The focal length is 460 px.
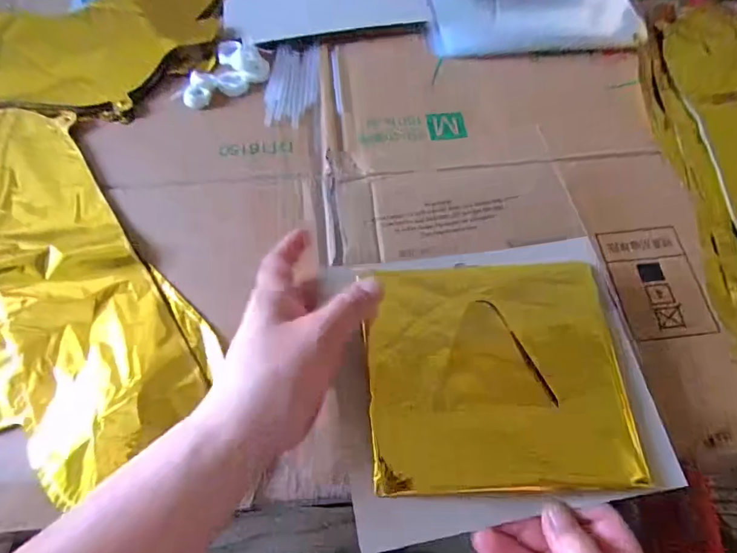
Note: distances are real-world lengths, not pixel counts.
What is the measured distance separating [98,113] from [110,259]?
0.545 ft

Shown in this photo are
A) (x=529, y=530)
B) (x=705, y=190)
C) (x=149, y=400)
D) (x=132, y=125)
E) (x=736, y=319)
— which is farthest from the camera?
(x=132, y=125)

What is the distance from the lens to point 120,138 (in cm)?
41.2

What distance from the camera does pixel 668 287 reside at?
0.35 m

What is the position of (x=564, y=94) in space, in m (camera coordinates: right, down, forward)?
(0.178, -0.166, 0.420)

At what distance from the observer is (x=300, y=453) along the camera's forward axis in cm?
29.8

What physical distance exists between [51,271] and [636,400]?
1.350 ft

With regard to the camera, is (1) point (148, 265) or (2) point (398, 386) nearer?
(2) point (398, 386)

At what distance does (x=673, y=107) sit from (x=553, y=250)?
0.23 metres

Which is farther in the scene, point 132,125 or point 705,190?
point 132,125

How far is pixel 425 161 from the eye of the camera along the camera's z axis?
1.304 feet

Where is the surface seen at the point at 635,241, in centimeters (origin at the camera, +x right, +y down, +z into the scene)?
(21.0, -2.7, 36.4)

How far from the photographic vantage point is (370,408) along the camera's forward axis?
10.15 inches

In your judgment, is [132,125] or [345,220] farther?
[132,125]

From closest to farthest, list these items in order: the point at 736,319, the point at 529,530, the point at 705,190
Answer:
the point at 529,530 < the point at 736,319 < the point at 705,190

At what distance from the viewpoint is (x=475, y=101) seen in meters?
0.43

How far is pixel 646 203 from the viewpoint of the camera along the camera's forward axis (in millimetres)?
376

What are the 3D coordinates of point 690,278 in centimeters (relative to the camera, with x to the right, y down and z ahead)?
(24.3, 0.1, 34.9)

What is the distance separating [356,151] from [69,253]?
241 millimetres

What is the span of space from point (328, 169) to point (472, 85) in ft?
0.54

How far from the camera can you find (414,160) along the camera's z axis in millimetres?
398

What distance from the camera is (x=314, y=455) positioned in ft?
0.99

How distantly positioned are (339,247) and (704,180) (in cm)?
30.9
